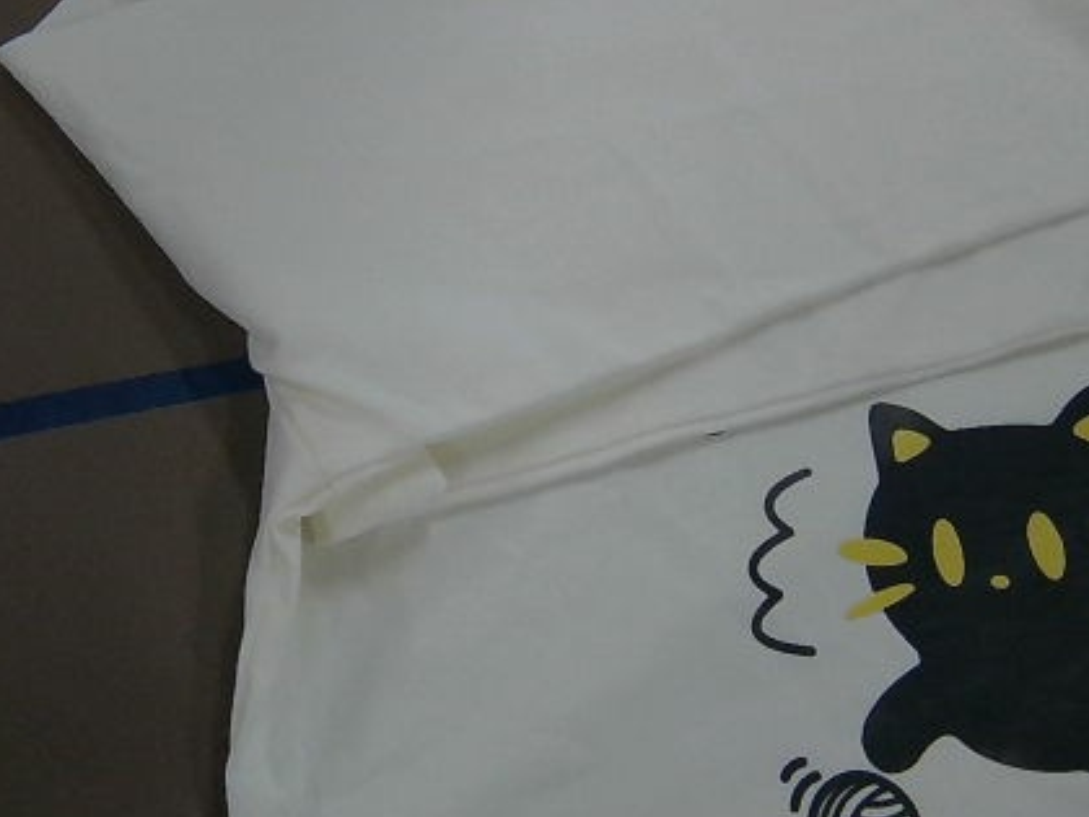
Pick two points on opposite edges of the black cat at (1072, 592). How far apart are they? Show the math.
Actual size ≈ 11.0 cm
Opposite edges: (1072, 398), (1072, 771)
Apparent size = 771 - 398 = 373 px
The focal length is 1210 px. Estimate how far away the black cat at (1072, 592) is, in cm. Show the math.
Depth = focal length × actual size / apparent size = 1210 × 11.0 / 373 = 35.7 cm
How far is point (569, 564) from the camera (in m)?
0.332
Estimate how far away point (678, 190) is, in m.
0.374
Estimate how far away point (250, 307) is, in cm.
34.4
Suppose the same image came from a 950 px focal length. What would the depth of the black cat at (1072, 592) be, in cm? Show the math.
Depth = focal length × actual size / apparent size = 950 × 11.0 / 373 = 28.0 cm
